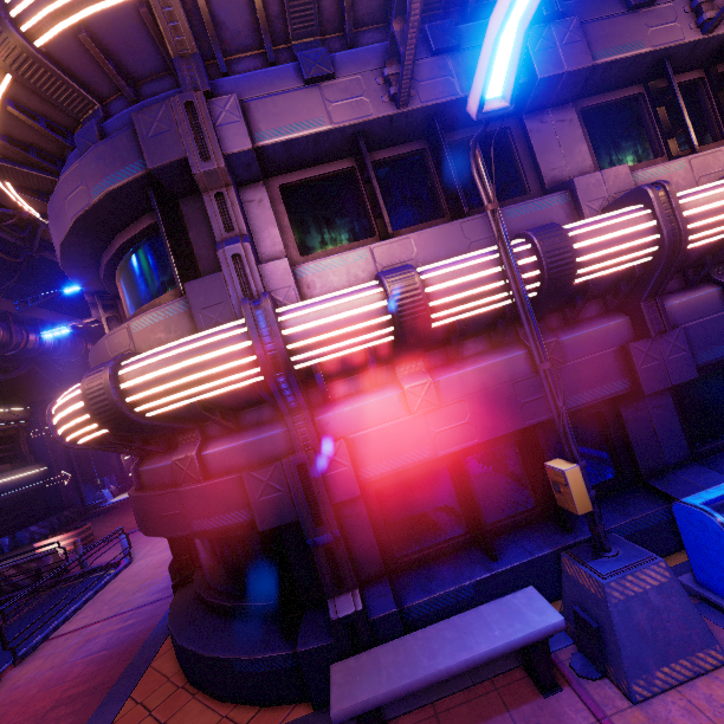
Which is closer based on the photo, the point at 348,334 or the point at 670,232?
the point at 348,334

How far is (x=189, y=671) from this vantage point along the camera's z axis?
562 centimetres

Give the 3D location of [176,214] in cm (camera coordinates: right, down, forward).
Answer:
(-262, -209, 541)

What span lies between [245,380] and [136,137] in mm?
3565

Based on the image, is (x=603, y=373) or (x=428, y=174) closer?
(x=603, y=373)

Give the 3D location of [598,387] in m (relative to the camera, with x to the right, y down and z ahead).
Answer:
(3.32, 0.36, 5.30)

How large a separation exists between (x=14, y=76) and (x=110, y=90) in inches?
40.5

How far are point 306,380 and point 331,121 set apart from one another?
11.7 feet

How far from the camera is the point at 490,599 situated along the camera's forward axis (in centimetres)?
499

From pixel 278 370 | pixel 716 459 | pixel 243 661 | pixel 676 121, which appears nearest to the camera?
pixel 278 370

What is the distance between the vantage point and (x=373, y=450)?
4.98 metres

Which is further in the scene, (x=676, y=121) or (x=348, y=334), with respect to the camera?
(x=676, y=121)

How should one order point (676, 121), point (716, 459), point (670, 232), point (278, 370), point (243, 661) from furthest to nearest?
point (676, 121) > point (716, 459) > point (243, 661) > point (670, 232) > point (278, 370)

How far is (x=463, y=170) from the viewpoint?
6.09m

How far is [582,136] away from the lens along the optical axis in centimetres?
598

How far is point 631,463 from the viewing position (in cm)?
584

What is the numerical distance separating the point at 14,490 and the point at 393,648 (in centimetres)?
3279

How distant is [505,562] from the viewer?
5.12 m

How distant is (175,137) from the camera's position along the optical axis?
4758mm

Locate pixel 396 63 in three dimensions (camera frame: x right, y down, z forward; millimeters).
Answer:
(480, -4088, 5221)

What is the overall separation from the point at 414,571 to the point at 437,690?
1341mm

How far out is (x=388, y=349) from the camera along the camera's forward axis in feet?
15.6

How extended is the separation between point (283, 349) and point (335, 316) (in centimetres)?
67
